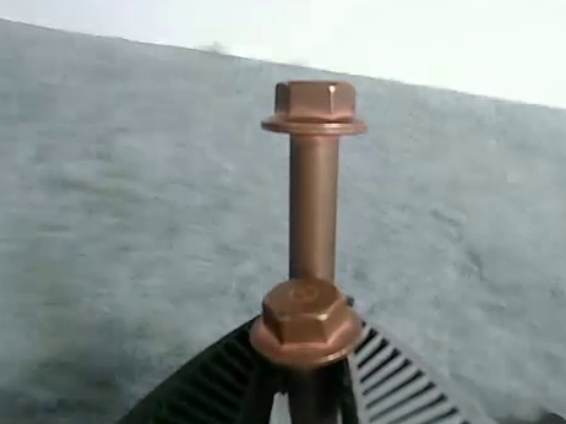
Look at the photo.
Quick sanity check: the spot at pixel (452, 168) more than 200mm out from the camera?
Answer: yes
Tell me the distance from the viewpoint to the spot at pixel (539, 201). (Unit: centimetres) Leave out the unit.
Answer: 32.9
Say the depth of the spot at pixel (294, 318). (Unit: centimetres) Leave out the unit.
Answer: 10.6
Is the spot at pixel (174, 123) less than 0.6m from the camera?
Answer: yes
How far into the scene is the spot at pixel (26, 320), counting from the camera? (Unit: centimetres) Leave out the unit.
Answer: 20.8
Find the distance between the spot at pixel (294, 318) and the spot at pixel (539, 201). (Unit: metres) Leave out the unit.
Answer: 0.271
